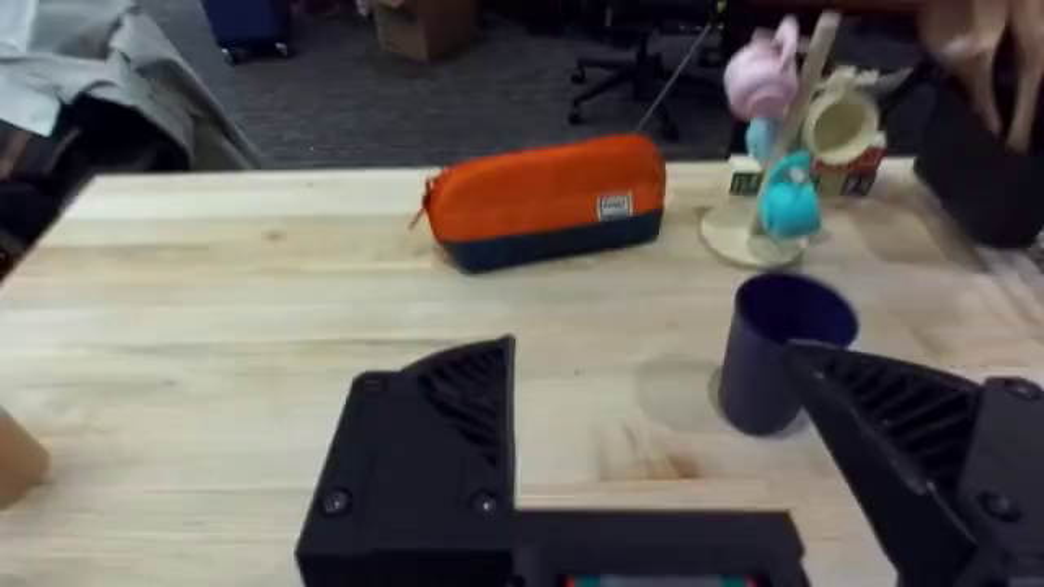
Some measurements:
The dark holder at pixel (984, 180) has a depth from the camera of 51.8 cm.
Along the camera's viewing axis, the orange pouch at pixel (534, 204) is 54.8 cm out.
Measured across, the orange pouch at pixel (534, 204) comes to 10.5 cm.
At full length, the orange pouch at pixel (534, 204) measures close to 23.1 cm.
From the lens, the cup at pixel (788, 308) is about 42.4 cm away.
